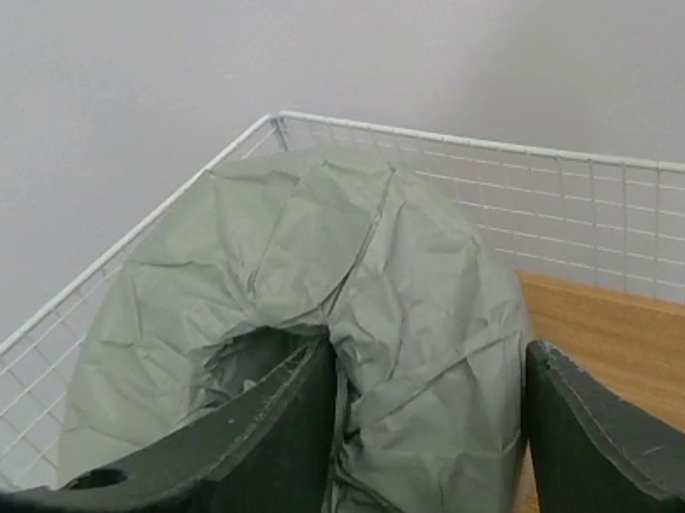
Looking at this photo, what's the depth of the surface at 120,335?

From the lens, the surface at 120,335 is about 13.9 cm away.

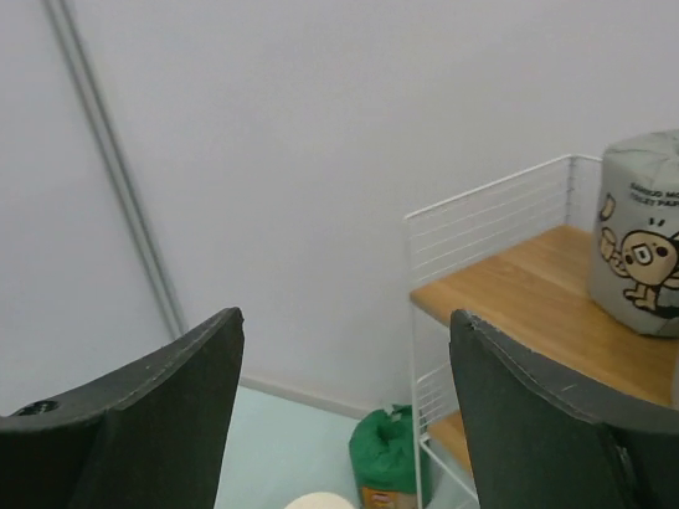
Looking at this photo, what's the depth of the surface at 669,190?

From the lens, the surface at 669,190 is about 26.5 cm away.

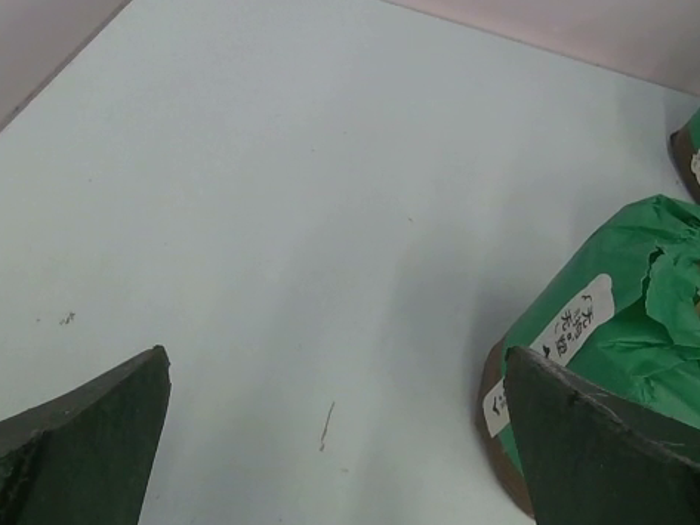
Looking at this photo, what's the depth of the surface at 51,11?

From the lens, the surface at 51,11 is about 42.6 cm away.

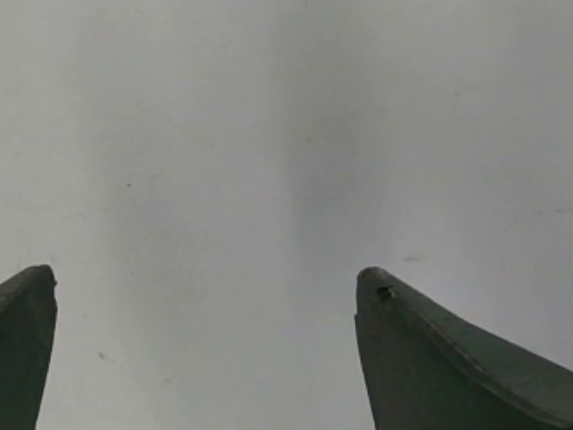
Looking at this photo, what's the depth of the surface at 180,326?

From the lens, the surface at 180,326 is about 33.1 cm away.

